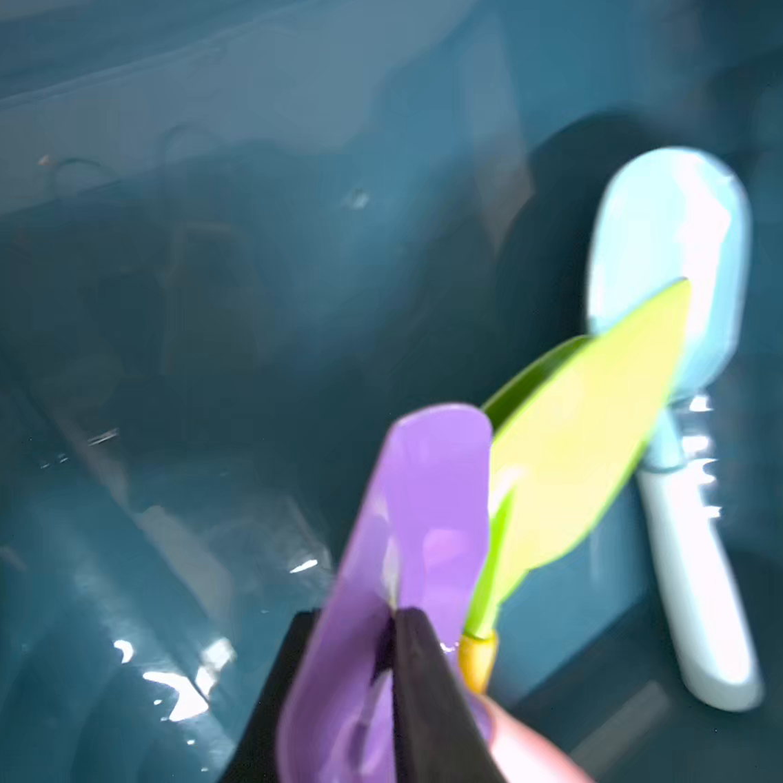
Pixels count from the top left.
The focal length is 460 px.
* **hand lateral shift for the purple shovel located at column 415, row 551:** right by 1.1 cm
